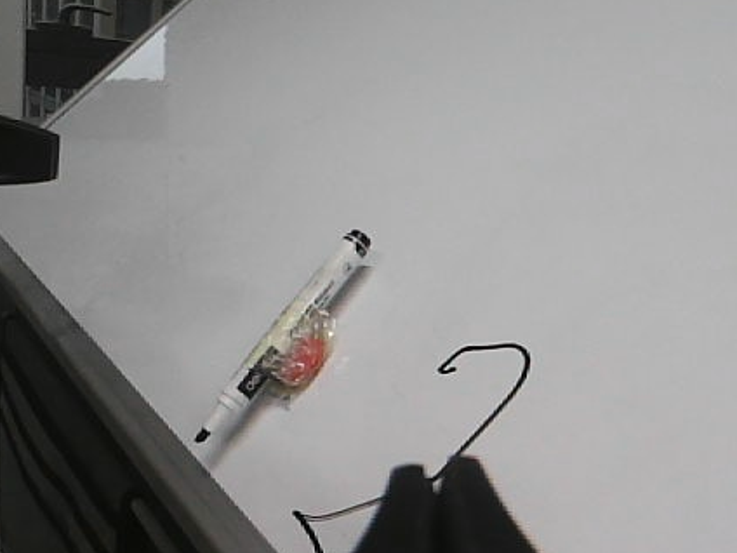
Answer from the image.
Along the camera's viewing axis, the point at (122, 133) is eighty-two centimetres out.
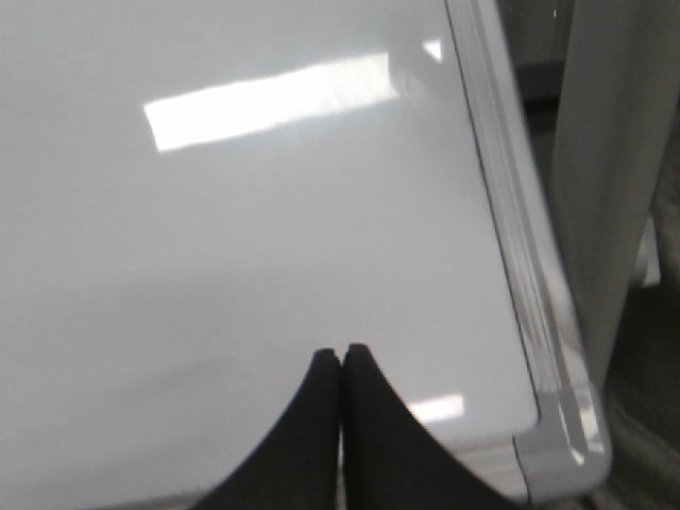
Along the camera's viewing axis, the point at (82, 133) is twenty centimetres out.
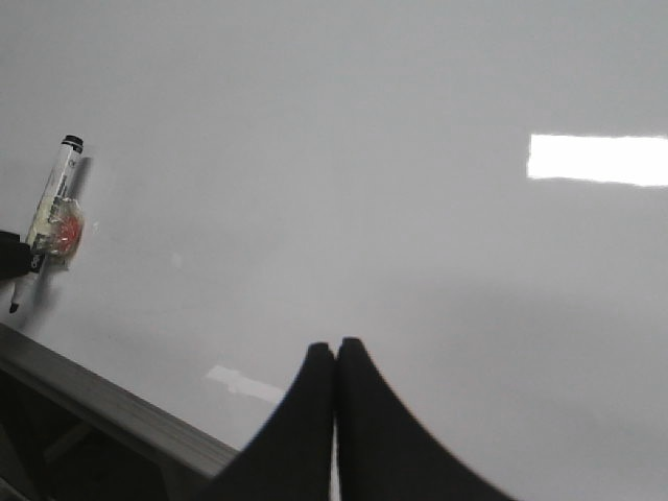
Along the camera's viewing axis, the point at (247, 123) is thirty-seven centimetres out.
